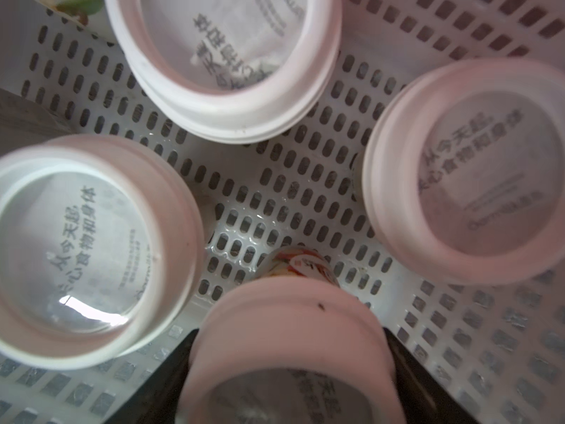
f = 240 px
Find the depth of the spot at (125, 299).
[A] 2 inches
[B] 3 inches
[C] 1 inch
[B] 3 inches
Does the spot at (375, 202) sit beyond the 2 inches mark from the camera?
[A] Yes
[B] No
[A] Yes
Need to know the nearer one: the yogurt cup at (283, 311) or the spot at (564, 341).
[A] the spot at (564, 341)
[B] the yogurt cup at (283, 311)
[B] the yogurt cup at (283, 311)
